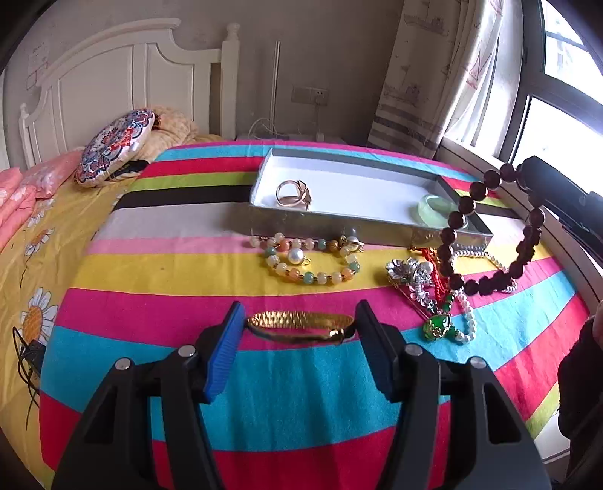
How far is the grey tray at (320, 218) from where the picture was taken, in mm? 204 mm
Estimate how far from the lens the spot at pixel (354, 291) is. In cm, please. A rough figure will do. 18 cm
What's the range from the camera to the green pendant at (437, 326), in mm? 150 mm
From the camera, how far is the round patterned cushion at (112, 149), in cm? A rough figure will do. 51 cm
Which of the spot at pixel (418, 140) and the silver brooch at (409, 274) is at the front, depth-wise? The silver brooch at (409, 274)
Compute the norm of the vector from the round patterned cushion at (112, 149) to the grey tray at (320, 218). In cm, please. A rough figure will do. 75 cm
